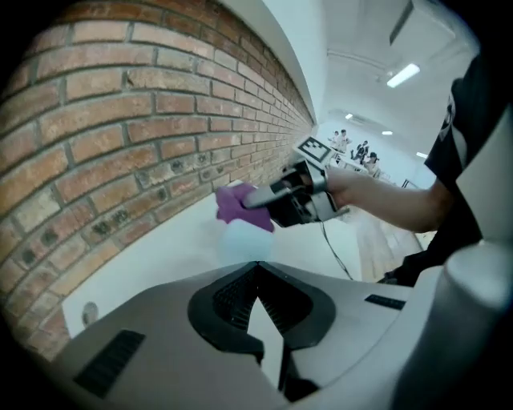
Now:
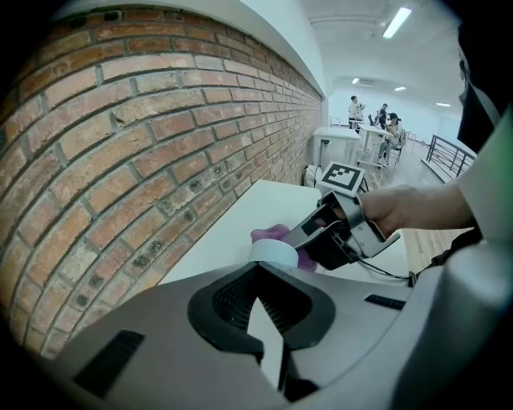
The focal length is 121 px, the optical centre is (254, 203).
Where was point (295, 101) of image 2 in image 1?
[289, 119]
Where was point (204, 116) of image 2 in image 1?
[205, 105]
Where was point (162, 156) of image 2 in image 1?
[155, 128]
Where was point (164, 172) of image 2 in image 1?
[152, 144]
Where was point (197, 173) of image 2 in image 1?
[182, 155]
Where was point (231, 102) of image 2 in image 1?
[232, 102]
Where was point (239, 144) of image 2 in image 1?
[228, 141]
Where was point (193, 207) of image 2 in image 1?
[169, 186]
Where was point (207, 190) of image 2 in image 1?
[186, 175]
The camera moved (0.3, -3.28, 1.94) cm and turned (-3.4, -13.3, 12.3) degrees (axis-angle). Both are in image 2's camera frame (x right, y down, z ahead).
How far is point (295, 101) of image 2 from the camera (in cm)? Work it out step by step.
Match in image 1: (289, 119)
Lens distortion: too large to triangulate
Depth by eye ~ 87.2 cm
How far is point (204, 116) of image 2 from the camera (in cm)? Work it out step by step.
Match in image 1: (205, 105)
Lens distortion: too large to triangulate
Depth by eye ~ 29.4 cm
